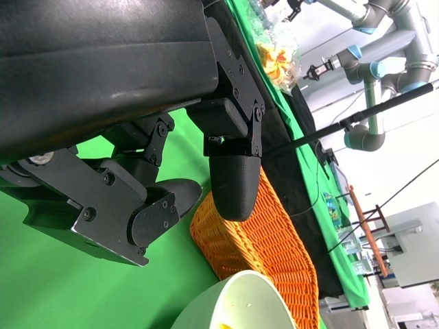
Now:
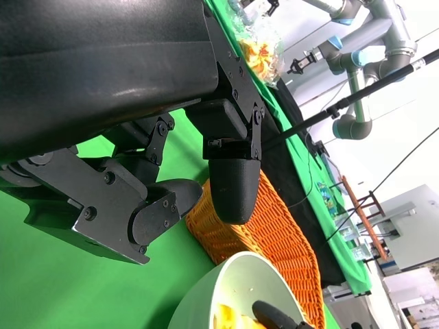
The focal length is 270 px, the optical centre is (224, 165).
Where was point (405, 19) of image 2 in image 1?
[430, 32]
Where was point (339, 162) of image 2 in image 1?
[347, 171]
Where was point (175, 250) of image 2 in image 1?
[177, 258]
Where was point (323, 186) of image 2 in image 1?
[329, 197]
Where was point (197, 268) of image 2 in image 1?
[197, 276]
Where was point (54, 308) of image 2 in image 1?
[57, 313]
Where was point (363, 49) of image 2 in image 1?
[382, 59]
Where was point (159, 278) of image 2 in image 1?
[159, 286]
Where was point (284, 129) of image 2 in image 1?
[295, 138]
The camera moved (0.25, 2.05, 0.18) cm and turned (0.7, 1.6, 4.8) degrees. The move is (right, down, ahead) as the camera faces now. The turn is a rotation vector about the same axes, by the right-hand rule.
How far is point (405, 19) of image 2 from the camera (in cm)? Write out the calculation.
In image 1: (430, 32)
Lens distortion: small
With the camera's turn undone = (430, 32) rotated by (-0.7, -1.6, -4.8) degrees = (406, 23)
Parallax in y = 23 - 19 = 4 px, too small to triangulate
Depth ≈ 145.6 cm
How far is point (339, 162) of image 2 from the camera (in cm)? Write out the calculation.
In image 1: (347, 171)
Lens distortion: small
With the camera's turn undone = (347, 171) rotated by (-0.7, -1.6, -4.8) degrees = (338, 164)
Parallax in y = 164 - 162 = 2 px, too small to triangulate
Depth ≈ 207.8 cm
